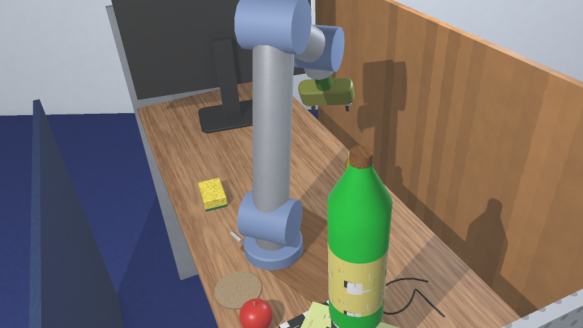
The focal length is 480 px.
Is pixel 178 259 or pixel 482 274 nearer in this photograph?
pixel 482 274

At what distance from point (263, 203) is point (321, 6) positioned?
104.5cm

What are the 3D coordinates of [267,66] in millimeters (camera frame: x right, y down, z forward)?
(-43, -178, 878)

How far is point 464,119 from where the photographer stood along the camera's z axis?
1.21 meters

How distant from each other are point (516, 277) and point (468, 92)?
1.566 feet

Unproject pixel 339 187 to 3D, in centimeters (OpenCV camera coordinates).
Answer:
(6.4, 3.1, 63.3)

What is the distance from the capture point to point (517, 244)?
1.16 meters

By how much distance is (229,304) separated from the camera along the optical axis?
3.198ft

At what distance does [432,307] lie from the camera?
0.94 m

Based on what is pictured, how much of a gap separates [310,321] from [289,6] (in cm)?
57.5

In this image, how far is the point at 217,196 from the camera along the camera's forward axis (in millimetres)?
1221

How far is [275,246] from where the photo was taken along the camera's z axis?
1.04m

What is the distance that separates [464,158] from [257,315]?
69.7 cm

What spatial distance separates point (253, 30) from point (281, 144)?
8.82 inches

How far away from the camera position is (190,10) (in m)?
1.40

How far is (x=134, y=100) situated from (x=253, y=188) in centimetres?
88.8

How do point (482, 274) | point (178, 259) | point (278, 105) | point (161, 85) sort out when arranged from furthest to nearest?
point (178, 259), point (161, 85), point (482, 274), point (278, 105)

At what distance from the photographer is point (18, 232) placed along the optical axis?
101.15 inches

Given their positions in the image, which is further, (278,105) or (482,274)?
(482,274)

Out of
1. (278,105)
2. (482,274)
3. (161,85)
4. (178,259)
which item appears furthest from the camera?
(178,259)

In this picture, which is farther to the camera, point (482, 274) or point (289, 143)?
point (482, 274)

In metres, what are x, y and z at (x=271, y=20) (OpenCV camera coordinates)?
(-0.034, -0.248, 0.833)

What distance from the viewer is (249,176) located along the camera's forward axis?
4.399 feet
